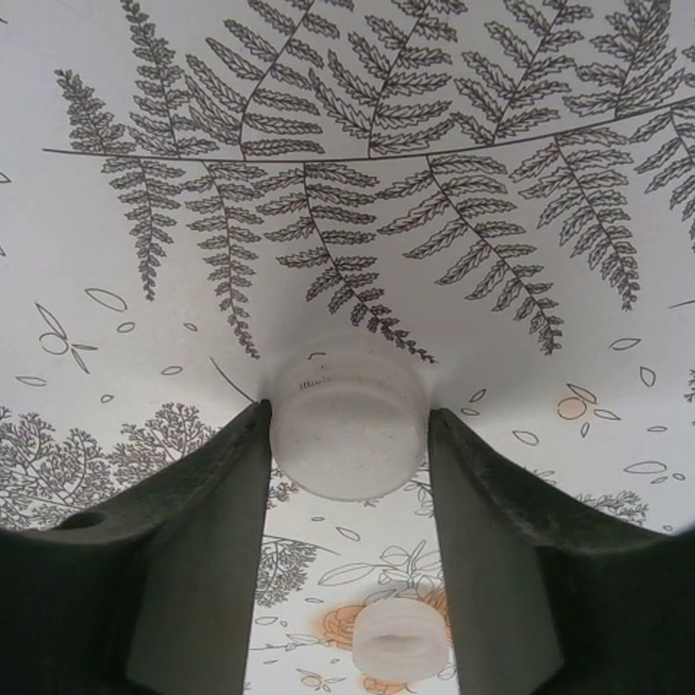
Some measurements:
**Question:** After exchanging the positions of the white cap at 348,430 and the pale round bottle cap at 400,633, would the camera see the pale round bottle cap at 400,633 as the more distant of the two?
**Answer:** No.

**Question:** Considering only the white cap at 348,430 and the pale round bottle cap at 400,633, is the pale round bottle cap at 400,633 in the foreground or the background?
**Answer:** The background.

